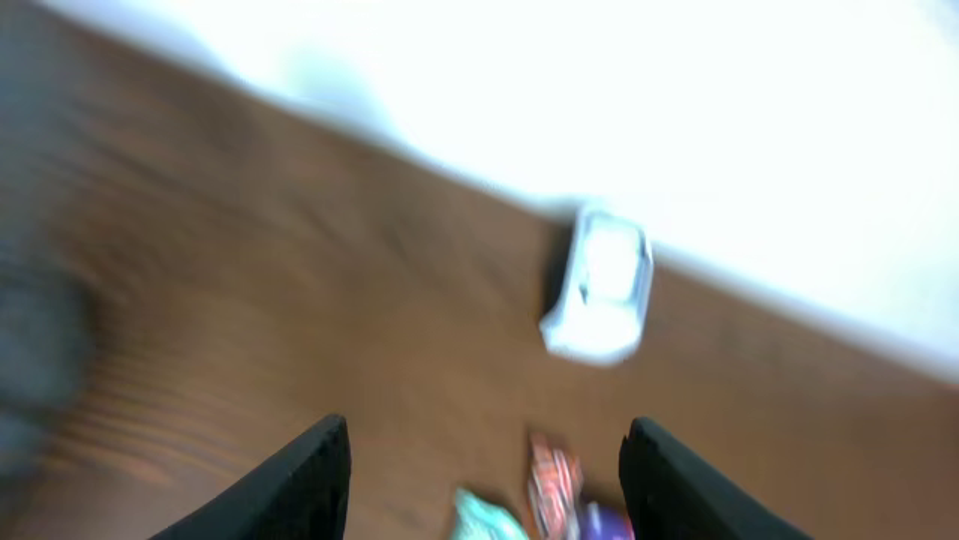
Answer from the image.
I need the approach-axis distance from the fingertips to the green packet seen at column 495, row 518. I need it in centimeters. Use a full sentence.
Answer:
The fingertips would draw level with the green packet seen at column 495, row 518 after a forward move of 21.4 centimeters.
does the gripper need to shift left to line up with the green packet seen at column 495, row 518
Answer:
no
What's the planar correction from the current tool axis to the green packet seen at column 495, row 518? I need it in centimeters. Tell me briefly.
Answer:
Shift 1.1 centimeters to the right and 30.7 centimeters down.
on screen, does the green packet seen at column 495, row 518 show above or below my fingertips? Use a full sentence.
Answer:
The green packet seen at column 495, row 518 appears below the fingertips in the picture.
